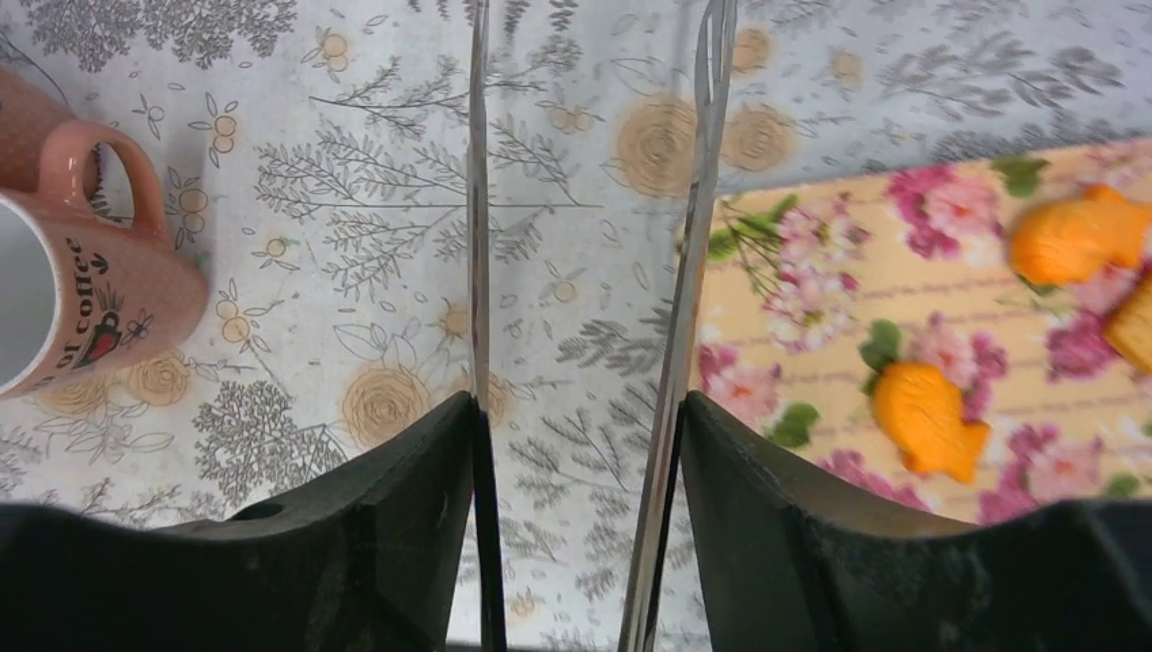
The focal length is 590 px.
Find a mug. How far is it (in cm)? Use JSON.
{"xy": [102, 292], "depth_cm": 19.3}
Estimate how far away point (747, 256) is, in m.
0.260
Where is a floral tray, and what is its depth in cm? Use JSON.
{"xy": [857, 277], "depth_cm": 25.9}
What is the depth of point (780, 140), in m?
0.260
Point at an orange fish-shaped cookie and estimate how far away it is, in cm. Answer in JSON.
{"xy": [917, 401], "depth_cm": 24.2}
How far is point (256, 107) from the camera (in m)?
0.261
